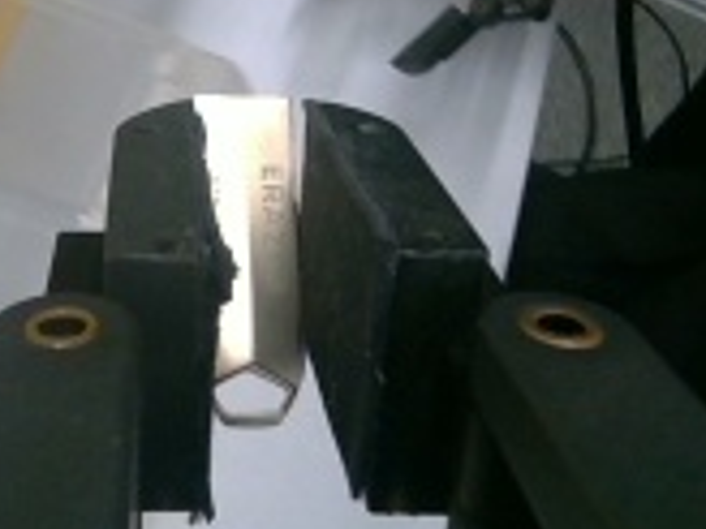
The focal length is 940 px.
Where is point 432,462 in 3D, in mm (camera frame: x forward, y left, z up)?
(89, -6, -17)

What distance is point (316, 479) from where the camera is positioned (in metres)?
0.440

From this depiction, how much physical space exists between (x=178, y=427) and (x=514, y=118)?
1.562 ft

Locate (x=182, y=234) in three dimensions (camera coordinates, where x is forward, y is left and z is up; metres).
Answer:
(0.082, 0.015, 0.003)

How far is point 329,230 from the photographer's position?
9.3 cm

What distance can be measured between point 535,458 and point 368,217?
2.5cm

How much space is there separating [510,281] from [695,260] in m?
0.105

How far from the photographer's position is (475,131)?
20.75 inches

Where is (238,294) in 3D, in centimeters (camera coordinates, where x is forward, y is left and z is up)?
(9.6, 1.2, -0.3)

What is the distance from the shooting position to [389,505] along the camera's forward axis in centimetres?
9.0

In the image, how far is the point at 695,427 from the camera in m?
0.070

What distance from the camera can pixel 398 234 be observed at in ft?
0.265

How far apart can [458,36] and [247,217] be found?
364 mm

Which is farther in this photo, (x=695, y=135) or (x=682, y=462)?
(x=695, y=135)

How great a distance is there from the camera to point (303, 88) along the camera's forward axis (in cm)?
49.6

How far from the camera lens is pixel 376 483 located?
0.089 metres

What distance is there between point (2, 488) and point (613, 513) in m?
0.037

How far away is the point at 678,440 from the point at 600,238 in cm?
47.8

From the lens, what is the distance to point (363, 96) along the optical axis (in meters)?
0.509
